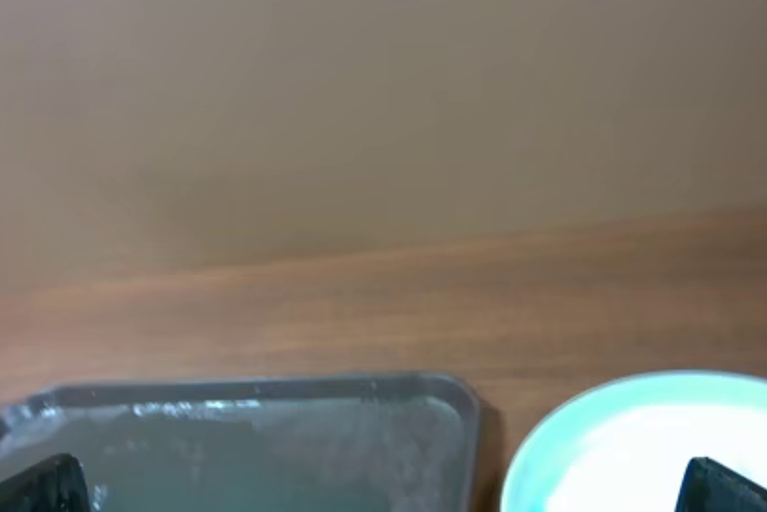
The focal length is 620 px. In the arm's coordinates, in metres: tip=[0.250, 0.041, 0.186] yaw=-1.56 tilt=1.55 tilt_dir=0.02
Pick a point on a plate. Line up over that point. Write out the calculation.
Plate: pixel (692, 490)
Spot straight below the gripper: below the picture
Error right in the picture: about 0.046 m
Error up in the picture: about -0.002 m
Picture right, in the arm's axes = (cos(yaw), sin(yaw)) = (cos(-1.56), sin(-1.56)) = (0.011, -1.000)
Picture up, in the arm's axes = (-sin(yaw), cos(yaw)) = (1.000, 0.011)
Move = error right * picture right + error up * picture up = 0.046 * (0.011, -1.000) + (-0.002) * (1.000, 0.011) = (-0.001, -0.046) m
Target = tip + move = (0.250, 0.041) + (-0.001, -0.046) = (0.249, -0.005) m
Length of the move = sqrt((-0.001)^2 + (-0.046)^2) = 0.046 m
Already lined up (within 0.02 m)? 0.046 >= 0.02, so no
